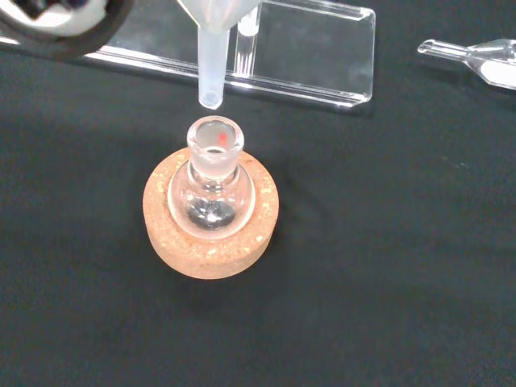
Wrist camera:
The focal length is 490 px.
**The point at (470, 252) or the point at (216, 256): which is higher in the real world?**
The point at (216, 256).

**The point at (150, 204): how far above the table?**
Around 2.9 centimeters.

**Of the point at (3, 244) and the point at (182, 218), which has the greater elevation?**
The point at (182, 218).

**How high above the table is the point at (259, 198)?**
Around 2.9 centimeters.

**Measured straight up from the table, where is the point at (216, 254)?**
Around 2.8 centimeters.

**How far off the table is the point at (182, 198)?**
Around 3.8 centimeters.

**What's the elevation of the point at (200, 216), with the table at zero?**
Around 3.6 centimeters.

